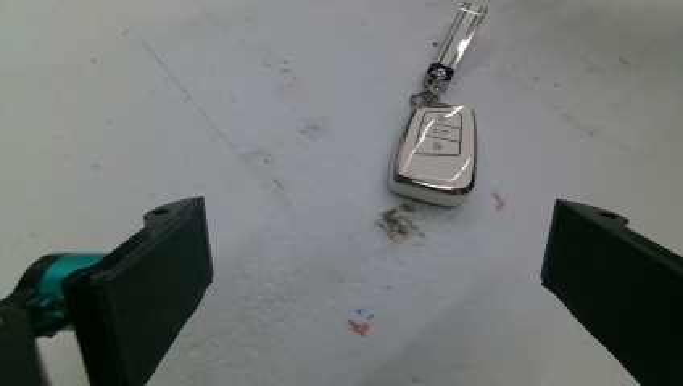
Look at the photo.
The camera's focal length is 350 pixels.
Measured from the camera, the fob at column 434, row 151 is 6.9 inches away.
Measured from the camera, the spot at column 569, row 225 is 3.3 inches away.
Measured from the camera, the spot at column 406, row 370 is 5.3 inches away.
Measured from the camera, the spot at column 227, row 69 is 8.8 inches away.
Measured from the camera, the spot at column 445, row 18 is 11.0 inches away.
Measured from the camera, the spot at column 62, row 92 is 8.0 inches away.
